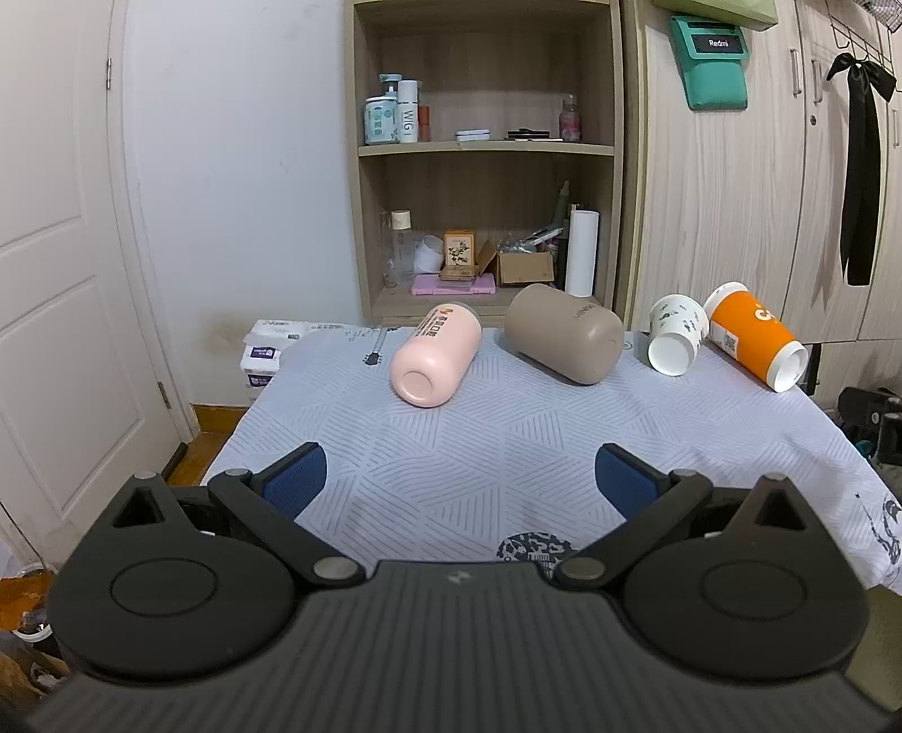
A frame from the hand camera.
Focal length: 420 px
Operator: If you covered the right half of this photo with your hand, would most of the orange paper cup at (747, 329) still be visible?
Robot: no
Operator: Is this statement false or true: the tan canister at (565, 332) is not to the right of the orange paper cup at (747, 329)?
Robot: true
